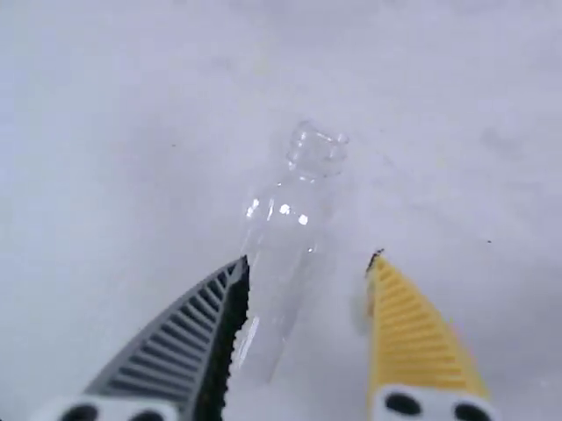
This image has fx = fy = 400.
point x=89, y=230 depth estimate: 21.4 centimeters.
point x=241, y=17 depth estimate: 14.4 centimeters.
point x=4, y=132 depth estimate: 20.4 centimeters.
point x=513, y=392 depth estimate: 17.6 centimeters.
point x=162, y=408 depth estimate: 7.3 centimeters.
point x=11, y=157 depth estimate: 21.0 centimeters.
